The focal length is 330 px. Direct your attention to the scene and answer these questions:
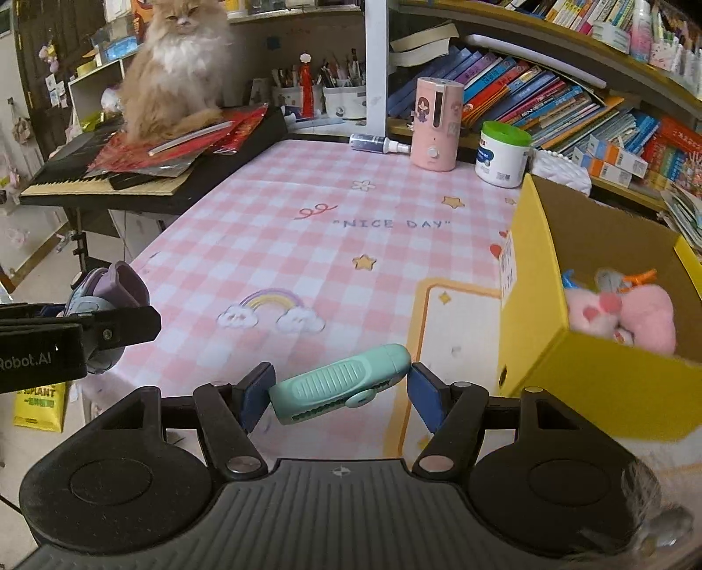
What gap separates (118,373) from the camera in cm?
26.2

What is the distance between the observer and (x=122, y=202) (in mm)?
540

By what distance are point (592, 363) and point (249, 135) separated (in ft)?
2.102

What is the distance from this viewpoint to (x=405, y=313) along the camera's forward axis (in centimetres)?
31.3

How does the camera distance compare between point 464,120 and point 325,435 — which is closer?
point 325,435

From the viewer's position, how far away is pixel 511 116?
552 mm

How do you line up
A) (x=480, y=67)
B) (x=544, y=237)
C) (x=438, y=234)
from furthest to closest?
(x=480, y=67), (x=438, y=234), (x=544, y=237)

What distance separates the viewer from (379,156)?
0.588m

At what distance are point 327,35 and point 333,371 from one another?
37.37 inches

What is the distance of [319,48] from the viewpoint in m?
0.740

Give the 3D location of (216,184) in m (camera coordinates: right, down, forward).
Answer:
(-0.214, -0.188, 0.526)

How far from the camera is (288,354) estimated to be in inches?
11.10

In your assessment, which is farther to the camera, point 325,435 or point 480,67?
point 480,67

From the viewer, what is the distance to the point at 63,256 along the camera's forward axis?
65.19 inches

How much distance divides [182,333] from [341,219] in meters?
0.247

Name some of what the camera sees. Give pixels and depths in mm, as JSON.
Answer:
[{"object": "mint-green handheld gadget", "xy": [342, 382], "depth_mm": 119}, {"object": "fluffy orange cat", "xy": [176, 65], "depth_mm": 488}, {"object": "green lid", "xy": [506, 133], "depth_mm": 455}, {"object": "small spray bottle", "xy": [379, 144], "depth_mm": 583}, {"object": "pink humidifier", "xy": [436, 124], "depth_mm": 479}, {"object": "yellow cardboard box", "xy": [583, 386], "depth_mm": 167}]

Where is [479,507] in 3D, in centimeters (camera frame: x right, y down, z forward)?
(2.4, 3.7, 4.3)

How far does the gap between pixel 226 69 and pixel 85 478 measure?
79.3 cm
